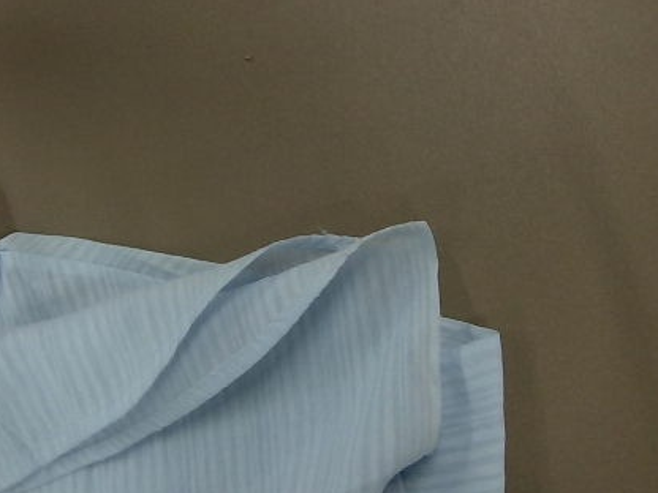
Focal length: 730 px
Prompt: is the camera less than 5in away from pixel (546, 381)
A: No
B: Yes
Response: A

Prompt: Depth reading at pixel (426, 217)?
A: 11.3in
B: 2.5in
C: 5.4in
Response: A

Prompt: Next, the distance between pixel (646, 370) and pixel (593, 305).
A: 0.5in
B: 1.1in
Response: B

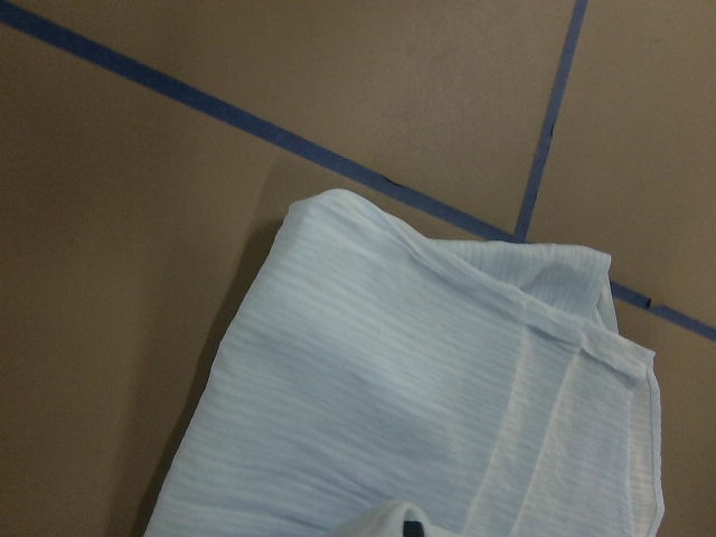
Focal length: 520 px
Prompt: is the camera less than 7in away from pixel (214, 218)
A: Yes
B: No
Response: B

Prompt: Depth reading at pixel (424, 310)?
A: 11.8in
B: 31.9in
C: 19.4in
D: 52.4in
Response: A

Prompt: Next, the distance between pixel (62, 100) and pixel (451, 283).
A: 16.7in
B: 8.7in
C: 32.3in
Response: B

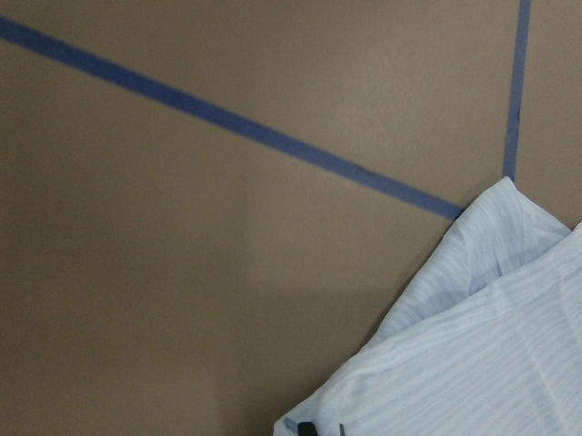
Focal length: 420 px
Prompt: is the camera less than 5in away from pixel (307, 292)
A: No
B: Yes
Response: A

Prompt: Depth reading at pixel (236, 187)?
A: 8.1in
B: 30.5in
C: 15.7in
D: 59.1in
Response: A

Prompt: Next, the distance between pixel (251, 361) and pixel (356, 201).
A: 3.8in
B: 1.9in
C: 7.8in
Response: A

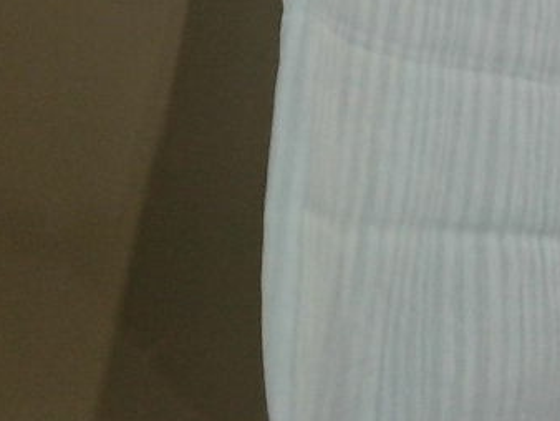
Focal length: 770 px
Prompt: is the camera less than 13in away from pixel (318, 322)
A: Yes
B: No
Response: A

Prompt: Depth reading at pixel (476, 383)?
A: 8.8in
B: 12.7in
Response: A

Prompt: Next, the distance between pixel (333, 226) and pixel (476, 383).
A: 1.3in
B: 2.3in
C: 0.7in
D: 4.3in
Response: B

